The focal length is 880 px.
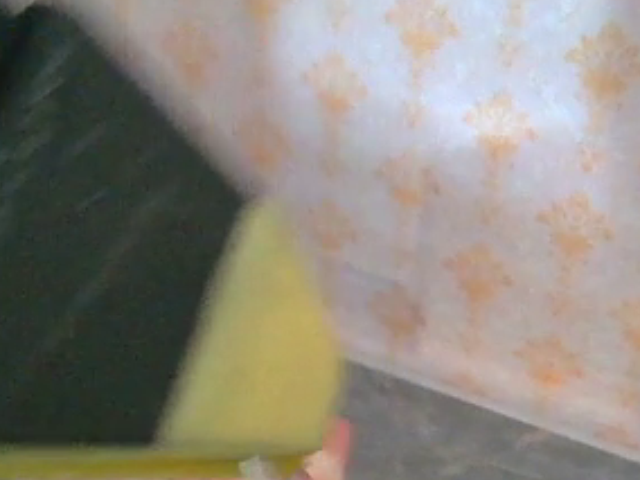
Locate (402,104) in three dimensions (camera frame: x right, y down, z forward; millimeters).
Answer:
(66, -104, 702)

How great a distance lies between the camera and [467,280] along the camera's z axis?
2.376ft

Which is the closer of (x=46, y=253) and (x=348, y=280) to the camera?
(x=46, y=253)

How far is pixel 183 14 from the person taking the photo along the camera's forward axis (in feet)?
2.58

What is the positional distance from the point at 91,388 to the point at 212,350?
0.01 meters

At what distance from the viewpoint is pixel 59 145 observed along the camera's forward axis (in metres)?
0.11

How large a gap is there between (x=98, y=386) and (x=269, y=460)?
3.1 centimetres

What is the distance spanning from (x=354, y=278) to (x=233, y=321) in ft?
2.20

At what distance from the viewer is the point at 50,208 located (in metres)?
0.11

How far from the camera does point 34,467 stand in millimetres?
118

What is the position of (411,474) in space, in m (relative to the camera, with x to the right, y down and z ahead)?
(0.067, 0.174, 0.639)

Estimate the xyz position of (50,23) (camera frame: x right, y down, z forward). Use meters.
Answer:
(-0.032, -0.026, 0.118)

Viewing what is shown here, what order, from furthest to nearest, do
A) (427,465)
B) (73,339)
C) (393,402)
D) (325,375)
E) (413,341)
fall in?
1. (413,341)
2. (393,402)
3. (427,465)
4. (325,375)
5. (73,339)

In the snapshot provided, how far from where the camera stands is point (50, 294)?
110mm

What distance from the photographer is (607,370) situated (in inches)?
26.83

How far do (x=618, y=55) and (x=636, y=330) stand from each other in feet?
0.69

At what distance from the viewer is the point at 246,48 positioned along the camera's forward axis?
2.507 feet

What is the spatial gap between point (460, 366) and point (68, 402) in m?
0.67

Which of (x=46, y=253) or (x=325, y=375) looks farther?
(x=325, y=375)

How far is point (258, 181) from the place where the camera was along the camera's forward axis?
808 mm

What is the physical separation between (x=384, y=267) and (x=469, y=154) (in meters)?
0.14

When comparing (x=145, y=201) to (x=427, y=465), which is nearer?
(x=145, y=201)

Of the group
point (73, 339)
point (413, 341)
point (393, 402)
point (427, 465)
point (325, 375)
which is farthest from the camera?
point (413, 341)
